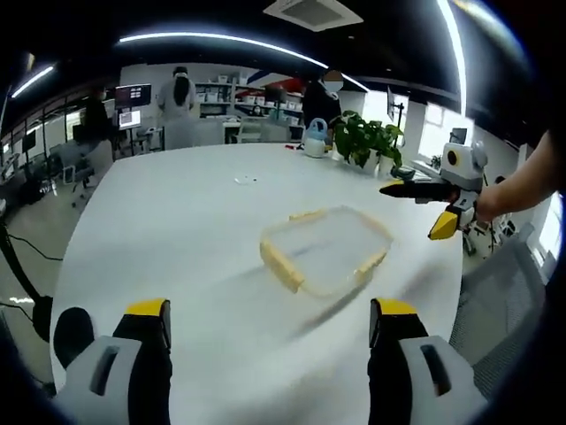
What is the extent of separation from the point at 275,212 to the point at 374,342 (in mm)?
339

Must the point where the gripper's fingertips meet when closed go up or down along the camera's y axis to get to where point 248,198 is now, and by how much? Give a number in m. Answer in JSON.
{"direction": "up", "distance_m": 0.087}

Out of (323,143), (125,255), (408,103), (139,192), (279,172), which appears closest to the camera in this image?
(125,255)

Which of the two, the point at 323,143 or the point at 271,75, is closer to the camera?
the point at 323,143

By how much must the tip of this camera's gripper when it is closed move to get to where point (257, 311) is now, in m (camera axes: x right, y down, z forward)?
(-0.021, 0.059, 0.068)

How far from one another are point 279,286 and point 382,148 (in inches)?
30.85

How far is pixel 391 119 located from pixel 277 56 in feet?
12.726

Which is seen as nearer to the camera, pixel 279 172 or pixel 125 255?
pixel 125 255

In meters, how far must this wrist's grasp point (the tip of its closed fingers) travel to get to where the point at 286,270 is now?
0.044

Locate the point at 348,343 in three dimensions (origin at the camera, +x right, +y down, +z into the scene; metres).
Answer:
(0.078, 0.142, 0.160)

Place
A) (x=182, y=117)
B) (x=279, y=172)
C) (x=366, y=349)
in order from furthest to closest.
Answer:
(x=182, y=117)
(x=279, y=172)
(x=366, y=349)

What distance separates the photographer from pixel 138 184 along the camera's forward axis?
1.457 feet

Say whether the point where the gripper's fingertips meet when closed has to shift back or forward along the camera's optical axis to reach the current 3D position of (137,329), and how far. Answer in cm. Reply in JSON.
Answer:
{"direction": "back", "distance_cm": 6.6}

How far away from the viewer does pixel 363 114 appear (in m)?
5.160

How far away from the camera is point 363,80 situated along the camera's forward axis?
426.1 centimetres

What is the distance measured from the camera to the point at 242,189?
47.9cm

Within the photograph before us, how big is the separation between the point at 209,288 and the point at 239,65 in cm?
593.5

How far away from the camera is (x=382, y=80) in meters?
3.735

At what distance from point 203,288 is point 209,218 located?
16.6 centimetres

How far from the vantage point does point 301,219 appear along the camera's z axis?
0.247m

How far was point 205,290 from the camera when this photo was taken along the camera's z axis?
0.671 ft

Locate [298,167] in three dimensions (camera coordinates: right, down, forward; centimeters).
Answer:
(7.9, -18.6, 72.7)

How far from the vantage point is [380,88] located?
14.646 feet

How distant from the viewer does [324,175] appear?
2.219 feet

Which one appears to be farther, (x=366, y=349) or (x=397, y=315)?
(x=366, y=349)

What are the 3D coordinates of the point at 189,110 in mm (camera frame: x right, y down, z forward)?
(-1114, -1307, 1891)

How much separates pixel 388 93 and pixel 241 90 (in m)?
4.313
